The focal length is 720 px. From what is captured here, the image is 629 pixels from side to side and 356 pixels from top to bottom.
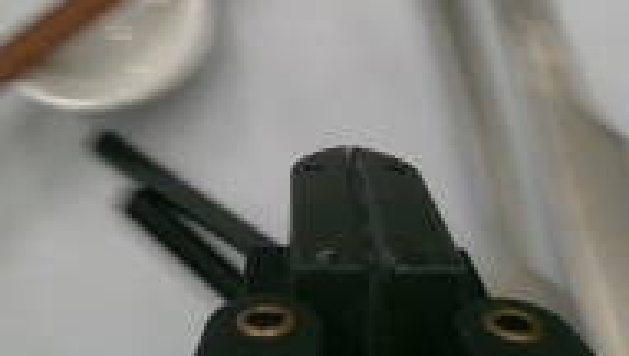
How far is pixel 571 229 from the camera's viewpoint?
15.4cm

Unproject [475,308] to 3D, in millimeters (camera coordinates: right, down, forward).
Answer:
(16, 13, 71)

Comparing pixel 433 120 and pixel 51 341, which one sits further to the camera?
pixel 433 120

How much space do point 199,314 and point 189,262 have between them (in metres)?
0.012

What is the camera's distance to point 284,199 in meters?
0.160

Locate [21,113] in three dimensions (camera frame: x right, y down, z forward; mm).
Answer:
(-72, -16, 172)

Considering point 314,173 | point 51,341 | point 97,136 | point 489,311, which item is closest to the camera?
point 489,311

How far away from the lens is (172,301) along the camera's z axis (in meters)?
0.150

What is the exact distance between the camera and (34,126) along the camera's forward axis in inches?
6.70

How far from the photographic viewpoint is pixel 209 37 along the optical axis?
0.182 meters

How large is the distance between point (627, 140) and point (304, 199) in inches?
4.14

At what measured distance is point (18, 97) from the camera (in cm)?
17.4

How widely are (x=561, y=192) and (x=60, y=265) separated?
11.0cm

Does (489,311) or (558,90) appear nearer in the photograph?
(489,311)

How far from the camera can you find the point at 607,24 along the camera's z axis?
0.594 feet

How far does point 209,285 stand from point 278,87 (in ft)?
0.171

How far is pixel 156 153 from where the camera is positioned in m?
0.167

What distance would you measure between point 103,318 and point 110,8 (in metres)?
0.069

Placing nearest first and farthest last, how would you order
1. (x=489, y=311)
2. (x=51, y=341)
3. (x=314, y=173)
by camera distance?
(x=489, y=311)
(x=314, y=173)
(x=51, y=341)

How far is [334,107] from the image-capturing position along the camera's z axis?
171 mm

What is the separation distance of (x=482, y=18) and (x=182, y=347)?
107 millimetres

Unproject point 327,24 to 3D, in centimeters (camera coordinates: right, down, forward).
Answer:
(0.3, -3.9, 18.3)
